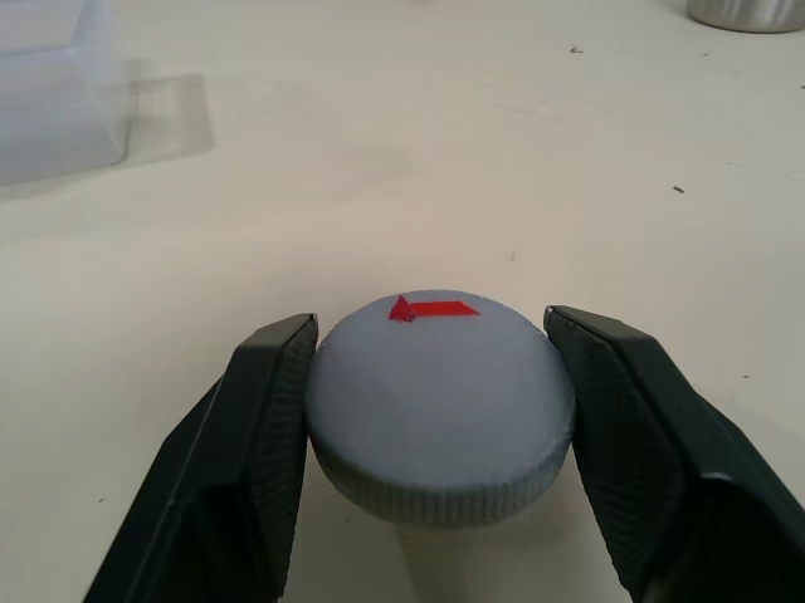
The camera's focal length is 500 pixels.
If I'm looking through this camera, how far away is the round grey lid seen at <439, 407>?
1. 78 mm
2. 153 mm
1
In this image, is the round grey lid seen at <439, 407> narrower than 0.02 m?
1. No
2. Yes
1
